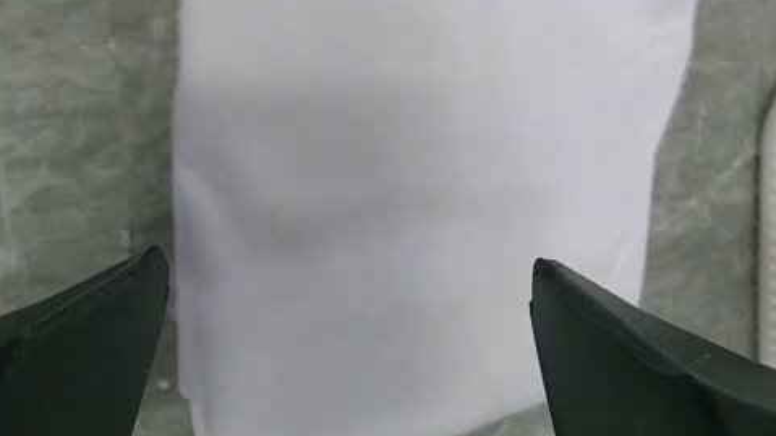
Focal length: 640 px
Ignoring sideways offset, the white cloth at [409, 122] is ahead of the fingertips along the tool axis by 3.7 in.
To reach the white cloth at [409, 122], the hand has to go right.
